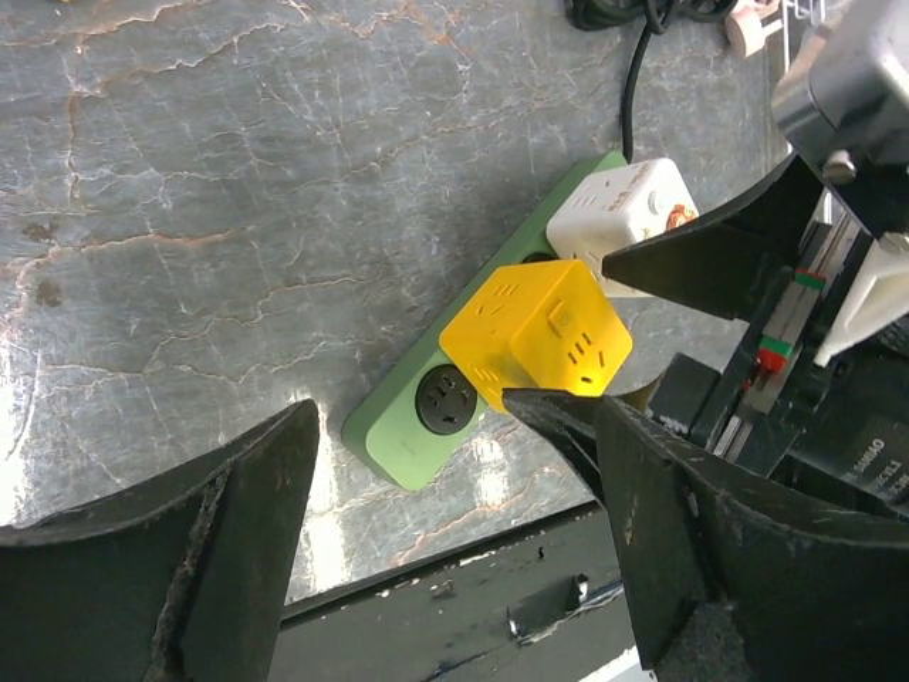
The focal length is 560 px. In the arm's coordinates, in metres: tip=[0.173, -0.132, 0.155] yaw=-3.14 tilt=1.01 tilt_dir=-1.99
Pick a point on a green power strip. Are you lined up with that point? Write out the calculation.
Green power strip: at (384, 432)
Where the gripper would land if lowered straight down: (294, 382)
Error right in the picture ≈ 0.036 m
Error up in the picture ≈ -0.024 m
Picture right, in the arm's axes = (cos(yaw), sin(yaw)) = (cos(-3.14), sin(-3.14)) = (-1.000, -0.002)
Picture up, in the arm's axes = (-sin(yaw), cos(yaw)) = (0.002, -1.000)
Move = error right * picture right + error up * picture up = 0.036 * (-1.000, -0.002) + (-0.024) * (0.002, -1.000) = (-0.036, 0.024) m
Goal = tip + move = (0.173, -0.132) + (-0.036, 0.024) = (0.137, -0.108) m
Distance to move = sqrt((-0.036)^2 + 0.024^2) = 0.043 m
Lined up (within 0.02 m)? 0.043 >= 0.02, so no
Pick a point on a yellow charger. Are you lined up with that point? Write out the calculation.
Yellow charger: at (541, 327)
Where the gripper would land if lowered straight down: (294, 382)
Error right in the picture ≈ 0.082 m
Error up in the picture ≈ 0.026 m
Picture right, in the arm's axes = (cos(yaw), sin(yaw)) = (cos(-3.14), sin(-3.14)) = (-1.000, -0.002)
Picture up, in the arm's axes = (-sin(yaw), cos(yaw)) = (0.002, -1.000)
Move = error right * picture right + error up * picture up = 0.082 * (-1.000, -0.002) + 0.026 * (0.002, -1.000) = (-0.082, -0.026) m
Goal = tip + move = (0.173, -0.132) + (-0.082, -0.026) = (0.091, -0.158) m
Distance to move = sqrt((-0.082)^2 + (-0.026)^2) = 0.086 m
Lined up (within 0.02 m)? 0.086 >= 0.02, so no
